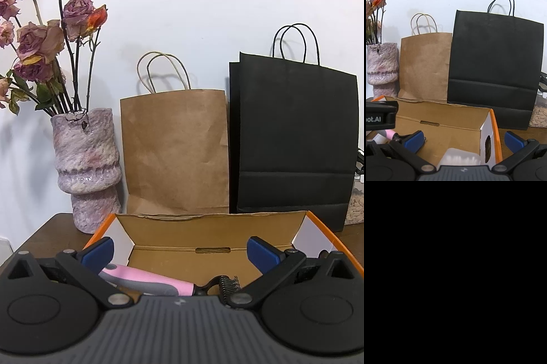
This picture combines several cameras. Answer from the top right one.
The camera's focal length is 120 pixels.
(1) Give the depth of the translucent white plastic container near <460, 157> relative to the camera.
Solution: 180 mm
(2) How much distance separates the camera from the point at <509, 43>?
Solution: 282 mm
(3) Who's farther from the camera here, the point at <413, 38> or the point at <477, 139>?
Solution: the point at <413, 38>
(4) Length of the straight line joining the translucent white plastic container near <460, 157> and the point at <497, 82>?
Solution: 212 mm
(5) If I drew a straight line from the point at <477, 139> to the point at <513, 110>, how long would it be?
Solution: 130 mm
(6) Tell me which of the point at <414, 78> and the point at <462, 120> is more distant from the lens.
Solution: the point at <414, 78>
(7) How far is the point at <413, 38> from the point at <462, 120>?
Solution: 315 mm
